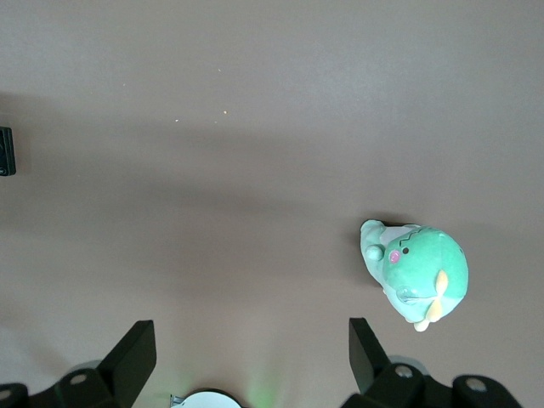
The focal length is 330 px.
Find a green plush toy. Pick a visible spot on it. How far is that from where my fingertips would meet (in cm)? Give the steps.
Where the fingertips would meet: pixel (252, 325), depth ≈ 16.4 cm
Green plush toy: pixel (418, 263), depth ≈ 39.4 cm
Ahead = object depth - fingertip depth = 39.4 - 16.4 = 23.0 cm
Right of the fingertips ≈ 18.5 cm
Down from the fingertips ≈ 1.1 cm
Distance = √(ahead² + right² + down²) = √(23.0² + 18.5² + 1.1²) = 29.5 cm
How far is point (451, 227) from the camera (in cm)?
54.5
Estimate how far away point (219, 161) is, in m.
0.543
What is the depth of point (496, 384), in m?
0.095
